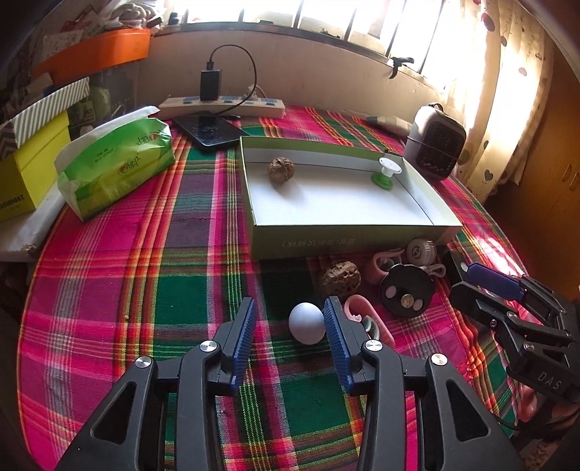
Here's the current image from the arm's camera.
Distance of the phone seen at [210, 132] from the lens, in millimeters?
276
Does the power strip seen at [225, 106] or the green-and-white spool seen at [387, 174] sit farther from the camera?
power strip
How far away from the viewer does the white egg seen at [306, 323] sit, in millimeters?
120
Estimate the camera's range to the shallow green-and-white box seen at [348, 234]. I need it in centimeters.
16
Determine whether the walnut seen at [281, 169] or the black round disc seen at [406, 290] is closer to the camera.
black round disc
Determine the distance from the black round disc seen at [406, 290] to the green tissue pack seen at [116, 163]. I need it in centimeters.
28
